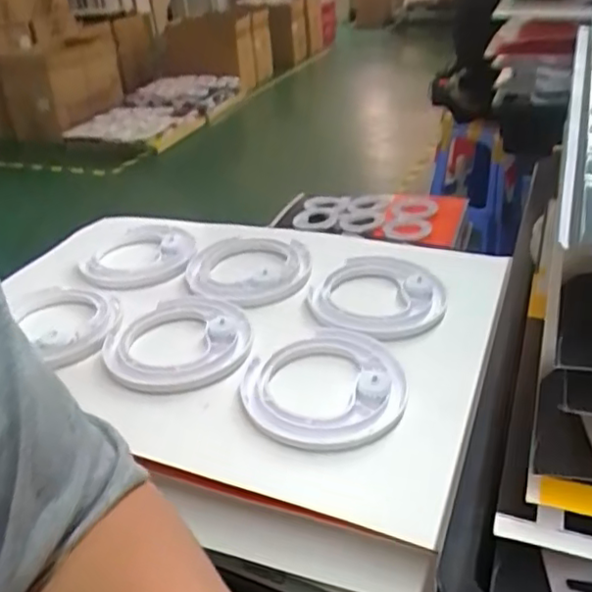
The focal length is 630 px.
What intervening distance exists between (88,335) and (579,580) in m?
0.48

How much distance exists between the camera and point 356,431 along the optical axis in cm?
47.2

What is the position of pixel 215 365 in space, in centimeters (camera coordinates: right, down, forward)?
(-6.9, 5.9, 54.2)

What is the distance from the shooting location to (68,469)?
0.978 feet

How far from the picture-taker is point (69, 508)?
0.950 feet

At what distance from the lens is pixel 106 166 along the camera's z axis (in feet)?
8.88

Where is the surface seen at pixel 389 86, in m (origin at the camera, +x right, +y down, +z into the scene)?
(0.399, -0.892, 2.704)

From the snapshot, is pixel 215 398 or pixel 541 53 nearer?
pixel 215 398

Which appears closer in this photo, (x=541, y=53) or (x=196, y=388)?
(x=196, y=388)

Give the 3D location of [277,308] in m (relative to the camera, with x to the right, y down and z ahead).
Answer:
(-0.018, 0.012, 0.614)

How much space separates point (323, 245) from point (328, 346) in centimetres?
18.3

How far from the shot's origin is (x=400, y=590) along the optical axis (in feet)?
1.40

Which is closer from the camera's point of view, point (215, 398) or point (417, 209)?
point (215, 398)

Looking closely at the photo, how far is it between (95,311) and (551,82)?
1.978 feet

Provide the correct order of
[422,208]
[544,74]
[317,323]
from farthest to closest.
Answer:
[422,208] → [544,74] → [317,323]

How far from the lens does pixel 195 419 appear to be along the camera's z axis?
0.53m

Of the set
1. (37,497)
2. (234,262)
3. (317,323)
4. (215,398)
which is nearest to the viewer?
(37,497)

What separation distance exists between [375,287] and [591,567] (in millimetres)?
406

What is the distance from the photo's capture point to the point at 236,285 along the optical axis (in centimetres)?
64.1

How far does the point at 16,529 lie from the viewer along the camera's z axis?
27.1 cm

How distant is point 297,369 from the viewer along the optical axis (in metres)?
0.54

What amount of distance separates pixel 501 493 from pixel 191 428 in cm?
32.1

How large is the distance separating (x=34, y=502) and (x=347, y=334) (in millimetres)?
336
